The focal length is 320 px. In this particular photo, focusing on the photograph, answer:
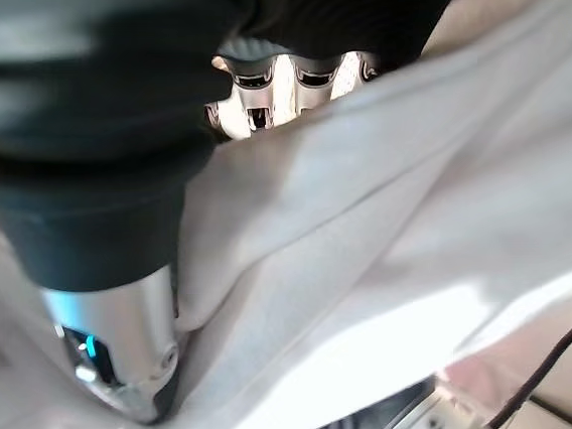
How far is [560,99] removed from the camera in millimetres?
104

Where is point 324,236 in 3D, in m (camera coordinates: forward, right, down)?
(0.086, 0.010, 0.006)

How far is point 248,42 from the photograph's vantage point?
0.078m

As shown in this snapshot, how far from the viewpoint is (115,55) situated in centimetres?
4.4

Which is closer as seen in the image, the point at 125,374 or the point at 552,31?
the point at 125,374

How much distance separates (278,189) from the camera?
0.255ft

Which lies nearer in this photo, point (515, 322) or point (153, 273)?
point (153, 273)

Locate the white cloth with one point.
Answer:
[394, 211]

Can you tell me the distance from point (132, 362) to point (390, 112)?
87 mm

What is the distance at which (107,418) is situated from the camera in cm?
8.0

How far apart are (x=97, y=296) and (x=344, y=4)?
0.260 feet

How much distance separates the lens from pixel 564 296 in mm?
106

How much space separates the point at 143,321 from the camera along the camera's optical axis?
67mm

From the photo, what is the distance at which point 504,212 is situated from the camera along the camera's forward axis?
10.3 centimetres

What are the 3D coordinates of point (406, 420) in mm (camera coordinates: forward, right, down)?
(159, 61, 105)

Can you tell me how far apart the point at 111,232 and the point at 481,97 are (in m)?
0.103

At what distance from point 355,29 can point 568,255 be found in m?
0.096

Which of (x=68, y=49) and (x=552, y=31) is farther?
(x=552, y=31)
